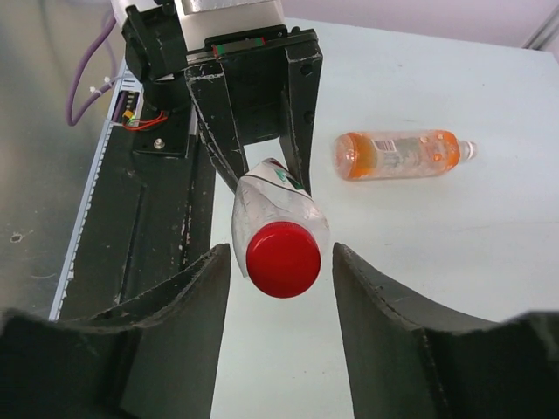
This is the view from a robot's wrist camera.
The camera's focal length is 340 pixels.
Would the camera flash's light be stronger by the time it reached the red cap at (282, 252) than at the bottle at (365, 156)?
Answer: yes
To get farther from the bottle at (365, 156), which way should the gripper slide sideways in the camera's view, left or right?
Answer: left
Of the two upright gridlines in a rule-of-thirds overlay, which one, left or right, is more distant from the bottle at (365, 156)?
Answer: left
